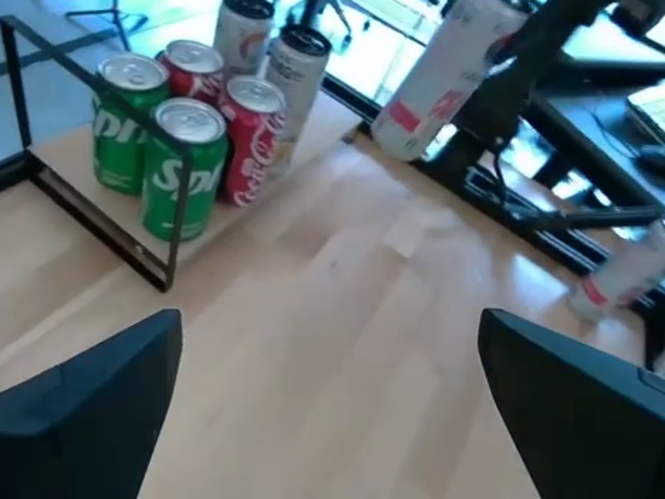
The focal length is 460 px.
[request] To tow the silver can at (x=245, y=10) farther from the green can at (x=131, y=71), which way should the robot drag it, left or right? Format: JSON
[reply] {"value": "right"}
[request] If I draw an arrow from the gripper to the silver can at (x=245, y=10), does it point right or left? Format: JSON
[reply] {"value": "left"}
